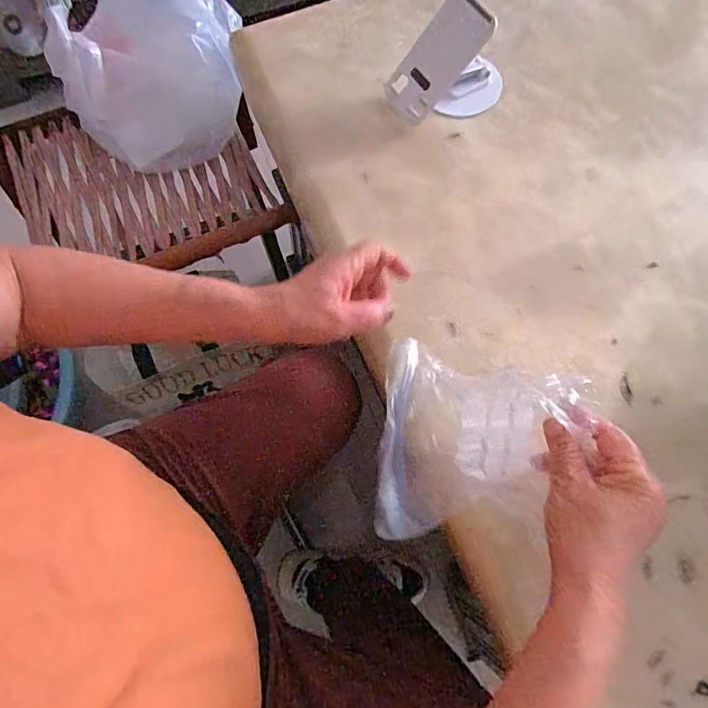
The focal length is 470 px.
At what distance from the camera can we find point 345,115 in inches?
21.35

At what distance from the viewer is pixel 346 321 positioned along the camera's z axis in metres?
0.352

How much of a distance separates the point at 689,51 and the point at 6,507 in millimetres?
834

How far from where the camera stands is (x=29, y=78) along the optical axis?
0.931 meters

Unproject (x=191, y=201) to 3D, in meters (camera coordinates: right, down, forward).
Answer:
(-0.234, -0.218, 0.646)

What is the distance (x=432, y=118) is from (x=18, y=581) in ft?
1.790

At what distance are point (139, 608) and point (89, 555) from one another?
0.146ft

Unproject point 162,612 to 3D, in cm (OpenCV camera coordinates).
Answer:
(-11.9, 15.8, 28.1)

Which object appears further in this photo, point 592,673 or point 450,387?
point 450,387

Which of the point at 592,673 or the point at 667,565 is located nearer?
the point at 592,673

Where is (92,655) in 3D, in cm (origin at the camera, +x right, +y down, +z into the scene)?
(-13.3, 15.2, 22.8)

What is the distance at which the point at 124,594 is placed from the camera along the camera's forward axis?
264mm

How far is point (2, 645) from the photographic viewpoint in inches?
7.61

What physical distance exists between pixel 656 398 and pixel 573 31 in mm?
477

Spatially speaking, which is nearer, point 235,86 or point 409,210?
point 409,210

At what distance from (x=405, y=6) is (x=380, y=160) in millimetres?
199

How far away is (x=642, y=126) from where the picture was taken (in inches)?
22.08

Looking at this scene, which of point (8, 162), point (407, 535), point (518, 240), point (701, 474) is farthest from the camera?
point (8, 162)

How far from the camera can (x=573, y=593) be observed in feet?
0.944

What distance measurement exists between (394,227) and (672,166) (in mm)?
309

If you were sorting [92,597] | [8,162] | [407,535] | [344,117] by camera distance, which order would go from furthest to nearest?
[8,162] > [344,117] > [407,535] > [92,597]

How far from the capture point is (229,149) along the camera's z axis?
0.649 metres

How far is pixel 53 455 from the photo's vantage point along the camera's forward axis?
27.2 centimetres
